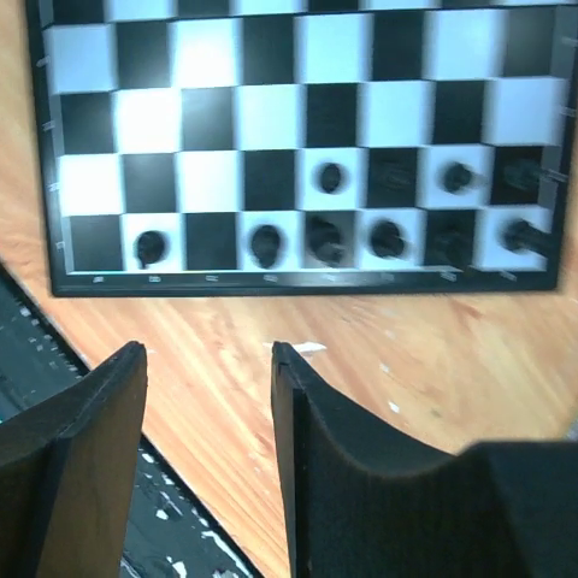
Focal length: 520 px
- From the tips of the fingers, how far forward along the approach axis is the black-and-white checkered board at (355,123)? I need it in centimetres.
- 14.9 centimetres from the fingertips.
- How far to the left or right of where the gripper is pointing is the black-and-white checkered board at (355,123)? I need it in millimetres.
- Approximately 69 millimetres right.
